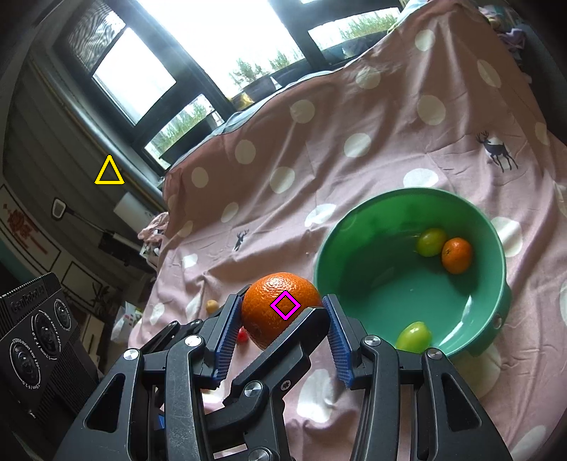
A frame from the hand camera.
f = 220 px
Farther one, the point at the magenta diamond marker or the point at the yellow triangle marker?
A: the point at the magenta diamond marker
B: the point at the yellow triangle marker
B
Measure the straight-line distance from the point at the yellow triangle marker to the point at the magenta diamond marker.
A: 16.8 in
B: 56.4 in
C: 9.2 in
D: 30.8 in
B
